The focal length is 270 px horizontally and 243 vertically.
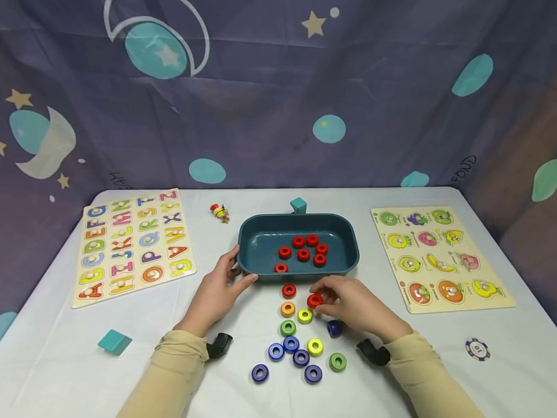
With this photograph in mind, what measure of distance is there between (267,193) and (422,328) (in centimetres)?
51.2

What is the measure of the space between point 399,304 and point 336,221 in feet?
0.734

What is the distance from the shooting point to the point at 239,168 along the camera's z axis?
710 mm

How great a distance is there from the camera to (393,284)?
547 millimetres

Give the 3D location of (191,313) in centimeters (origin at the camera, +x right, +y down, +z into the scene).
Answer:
(-13.8, 18.4, 44.4)

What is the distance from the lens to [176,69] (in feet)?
1.682

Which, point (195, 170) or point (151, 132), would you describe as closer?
point (151, 132)

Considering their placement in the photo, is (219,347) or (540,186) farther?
(540,186)

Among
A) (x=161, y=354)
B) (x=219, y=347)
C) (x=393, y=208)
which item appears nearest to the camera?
(x=161, y=354)

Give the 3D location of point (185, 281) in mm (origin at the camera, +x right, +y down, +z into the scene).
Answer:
(-187, 165, 569)

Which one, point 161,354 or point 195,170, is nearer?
point 161,354

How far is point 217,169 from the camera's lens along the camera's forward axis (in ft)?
2.302

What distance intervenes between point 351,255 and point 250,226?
23.1 centimetres

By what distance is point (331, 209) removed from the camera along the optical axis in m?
0.714

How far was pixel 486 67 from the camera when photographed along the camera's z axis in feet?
1.623

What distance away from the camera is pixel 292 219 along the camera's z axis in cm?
61.7

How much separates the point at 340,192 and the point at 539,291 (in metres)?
0.497

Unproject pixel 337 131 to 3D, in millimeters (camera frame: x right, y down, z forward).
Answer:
(134, -196, 609)

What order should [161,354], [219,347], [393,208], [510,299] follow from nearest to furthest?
[161,354], [219,347], [510,299], [393,208]

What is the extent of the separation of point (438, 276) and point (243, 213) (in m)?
0.480

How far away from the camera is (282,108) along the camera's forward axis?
56.3 centimetres

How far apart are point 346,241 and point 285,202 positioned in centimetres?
22.5

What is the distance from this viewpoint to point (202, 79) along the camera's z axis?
0.526 metres
